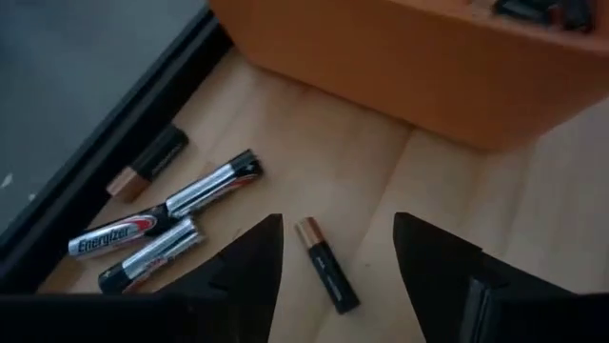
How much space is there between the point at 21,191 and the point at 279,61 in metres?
0.157

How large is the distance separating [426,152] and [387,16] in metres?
0.075

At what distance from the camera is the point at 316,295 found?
0.436ft

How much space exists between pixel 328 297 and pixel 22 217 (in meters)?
0.151

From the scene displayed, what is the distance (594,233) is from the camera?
0.128 m

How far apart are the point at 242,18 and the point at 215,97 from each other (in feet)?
0.177

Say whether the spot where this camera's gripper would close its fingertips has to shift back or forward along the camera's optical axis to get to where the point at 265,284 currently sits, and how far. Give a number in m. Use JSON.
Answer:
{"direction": "back", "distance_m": 0.029}

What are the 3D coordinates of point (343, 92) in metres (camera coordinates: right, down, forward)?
(0.020, -0.042, 0.161)

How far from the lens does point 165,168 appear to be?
0.169 metres

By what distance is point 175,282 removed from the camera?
0.063 m

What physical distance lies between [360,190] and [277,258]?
0.228 ft

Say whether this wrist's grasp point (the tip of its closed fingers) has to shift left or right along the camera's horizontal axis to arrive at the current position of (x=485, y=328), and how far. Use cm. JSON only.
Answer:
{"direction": "right", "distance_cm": 2.4}

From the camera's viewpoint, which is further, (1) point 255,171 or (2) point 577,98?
(1) point 255,171

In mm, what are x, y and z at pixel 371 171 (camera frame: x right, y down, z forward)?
(32, -2, 152)

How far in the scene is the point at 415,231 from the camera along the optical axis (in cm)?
8.8

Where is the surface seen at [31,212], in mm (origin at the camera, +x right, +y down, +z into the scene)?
(-133, 19, 147)

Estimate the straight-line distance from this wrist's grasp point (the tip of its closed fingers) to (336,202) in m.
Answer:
0.040

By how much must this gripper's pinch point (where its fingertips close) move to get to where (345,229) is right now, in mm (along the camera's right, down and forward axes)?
(8, 6, 33)

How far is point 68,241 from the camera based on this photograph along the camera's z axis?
0.154 m

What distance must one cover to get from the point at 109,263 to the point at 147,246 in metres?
0.028

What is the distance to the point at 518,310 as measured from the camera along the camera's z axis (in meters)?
0.050

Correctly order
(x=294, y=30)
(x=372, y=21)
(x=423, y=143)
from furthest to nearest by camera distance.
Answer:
(x=423, y=143) → (x=294, y=30) → (x=372, y=21)

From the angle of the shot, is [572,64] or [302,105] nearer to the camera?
[572,64]

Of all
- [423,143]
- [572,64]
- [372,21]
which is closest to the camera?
[572,64]

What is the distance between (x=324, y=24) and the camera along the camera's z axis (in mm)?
120

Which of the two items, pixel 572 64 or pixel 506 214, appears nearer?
pixel 572 64

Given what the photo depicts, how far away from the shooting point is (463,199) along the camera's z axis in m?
0.141
